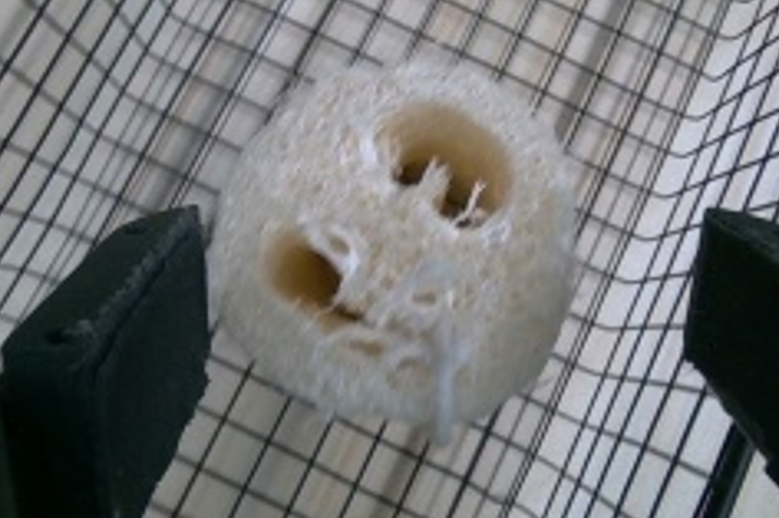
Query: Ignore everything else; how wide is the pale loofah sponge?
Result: 0.058 metres
